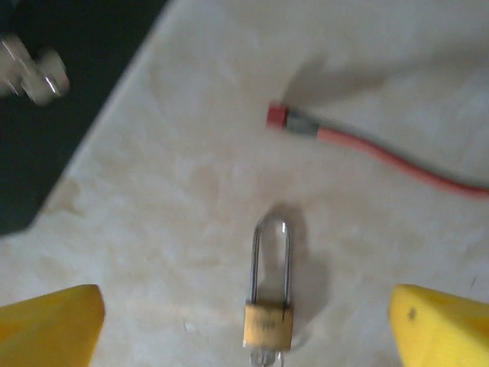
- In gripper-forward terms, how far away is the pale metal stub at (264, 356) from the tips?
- around 57 mm
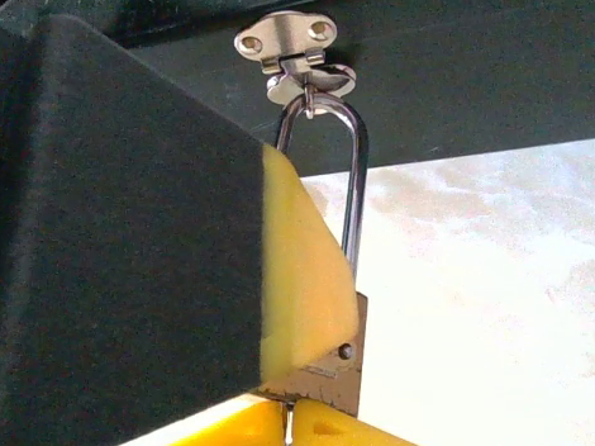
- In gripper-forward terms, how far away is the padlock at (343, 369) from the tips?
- around 7 mm
